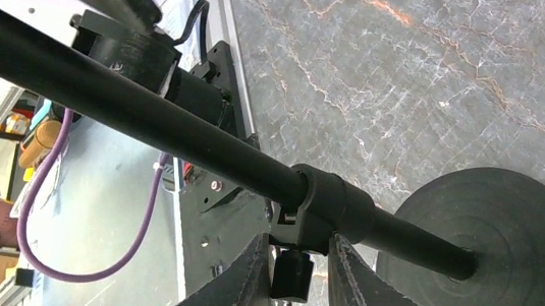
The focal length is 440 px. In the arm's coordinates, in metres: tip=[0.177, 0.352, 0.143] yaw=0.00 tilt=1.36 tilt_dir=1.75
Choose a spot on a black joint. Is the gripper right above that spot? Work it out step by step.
Black joint: at (292, 265)
Where the gripper would land: (299, 240)
Offset right in the image ≈ 0.004 m
Offset up in the image ≈ -0.010 m
Image right, in the arm's axes = (cos(yaw), sin(yaw)) = (cos(0.00), sin(0.00)) = (1.000, 0.000)
Image up, in the arm's axes = (-sin(yaw), cos(yaw)) = (0.000, 1.000)
Move = offset right × image right + offset up × image up = 0.004 × (1.000, 0.000) + (-0.010) × (0.000, 1.000) = (0.004, -0.010) m
Goal = tip + move = (0.177, 0.352) + (0.004, -0.010) = (0.181, 0.342) m
Length of the move = √(0.004² + (-0.010)²) = 0.011 m
Lined up (within 0.02 m)? 0.011 < 0.02, so yes
